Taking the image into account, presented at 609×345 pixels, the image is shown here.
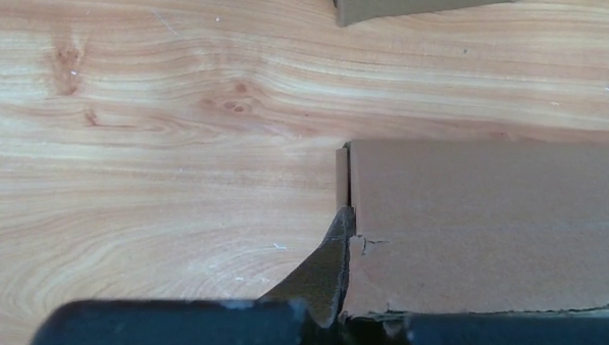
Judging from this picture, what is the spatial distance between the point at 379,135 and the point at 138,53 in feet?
0.44

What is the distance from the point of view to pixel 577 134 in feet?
0.73

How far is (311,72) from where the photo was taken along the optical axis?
0.778 feet

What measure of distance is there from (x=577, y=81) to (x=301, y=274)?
213mm

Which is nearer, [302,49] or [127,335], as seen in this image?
[127,335]

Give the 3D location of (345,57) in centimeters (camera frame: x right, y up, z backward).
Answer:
(2.2, 6.2, -23.7)

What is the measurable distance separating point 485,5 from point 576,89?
0.07 m

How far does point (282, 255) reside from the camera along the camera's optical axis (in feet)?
0.75

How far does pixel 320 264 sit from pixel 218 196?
5.67 inches

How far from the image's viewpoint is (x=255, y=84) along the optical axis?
0.24m

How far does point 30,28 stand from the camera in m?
0.25

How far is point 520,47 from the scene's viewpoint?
0.755 ft

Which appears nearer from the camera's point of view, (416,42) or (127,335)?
(127,335)

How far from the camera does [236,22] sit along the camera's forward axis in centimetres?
24.3

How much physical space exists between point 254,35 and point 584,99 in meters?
0.18

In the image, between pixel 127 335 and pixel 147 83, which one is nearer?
pixel 127 335

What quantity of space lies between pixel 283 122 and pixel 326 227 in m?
0.06

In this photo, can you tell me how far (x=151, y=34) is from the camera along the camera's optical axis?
24.6cm

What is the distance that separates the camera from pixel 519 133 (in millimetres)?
225

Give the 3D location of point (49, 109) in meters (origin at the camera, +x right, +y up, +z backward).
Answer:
(-0.131, 0.033, -0.245)

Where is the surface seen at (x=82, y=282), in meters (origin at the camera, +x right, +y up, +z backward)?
(-0.109, -0.054, -0.234)
